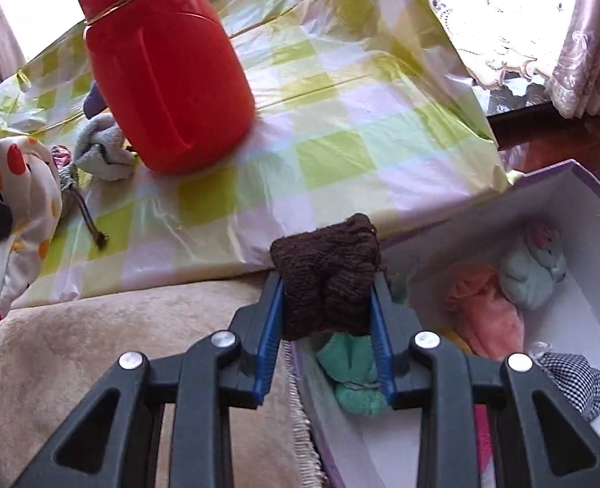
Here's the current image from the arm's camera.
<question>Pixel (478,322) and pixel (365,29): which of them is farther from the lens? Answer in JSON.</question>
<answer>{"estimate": "pixel (365,29)"}</answer>
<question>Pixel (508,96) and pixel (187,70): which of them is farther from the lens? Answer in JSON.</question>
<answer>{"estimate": "pixel (508,96)"}</answer>
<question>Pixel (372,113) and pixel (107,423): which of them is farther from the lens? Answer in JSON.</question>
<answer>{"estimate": "pixel (372,113)"}</answer>
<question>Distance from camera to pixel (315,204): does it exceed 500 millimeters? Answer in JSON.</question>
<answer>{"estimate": false}</answer>
